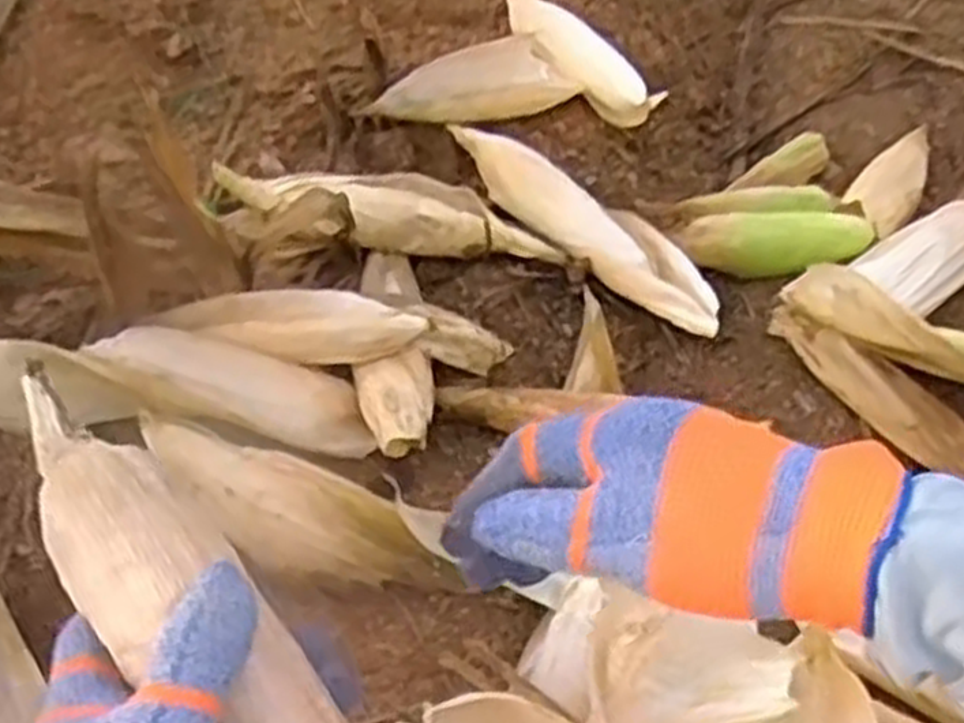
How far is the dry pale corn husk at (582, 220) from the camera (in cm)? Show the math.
Edges: (451, 126), (720, 326)
Actual size ≈ 30.1 cm
Size in pixels = √((720 − 451)² + (326 − 126)²) = 335 px
Focal length ≈ 1090 px
Depth = focal length × actual size ÷ size in pixels = 1090 × 30.1 ÷ 335 = 97.9 cm
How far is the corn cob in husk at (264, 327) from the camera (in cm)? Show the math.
Edges: (136, 323), (423, 336)
Actual size ≈ 22.6 cm
Size in pixels = √((423 − 136)² + (336 − 323)²) = 287 px
Depth = focal length × actual size ÷ size in pixels = 1090 × 22.6 ÷ 287 = 85.8 cm
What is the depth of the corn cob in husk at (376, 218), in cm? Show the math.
Edges: (213, 164), (565, 262)
Actual size ≈ 32.5 cm
Size in pixels = √((565 − 213)² + (262 − 164)²) = 365 px
Depth = focal length × actual size ÷ size in pixels = 1090 × 32.5 ÷ 365 = 97.1 cm
